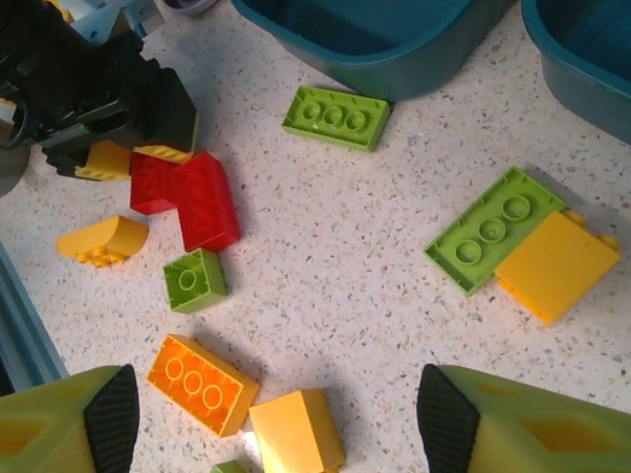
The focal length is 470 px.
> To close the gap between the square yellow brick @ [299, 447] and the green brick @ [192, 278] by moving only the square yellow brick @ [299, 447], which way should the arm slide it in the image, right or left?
left
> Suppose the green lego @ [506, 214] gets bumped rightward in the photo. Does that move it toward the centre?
no
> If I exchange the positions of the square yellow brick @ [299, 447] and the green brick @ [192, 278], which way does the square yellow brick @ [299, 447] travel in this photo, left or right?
left
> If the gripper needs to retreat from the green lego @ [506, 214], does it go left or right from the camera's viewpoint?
left
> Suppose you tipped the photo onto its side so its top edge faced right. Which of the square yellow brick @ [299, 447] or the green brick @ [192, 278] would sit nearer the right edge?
the green brick
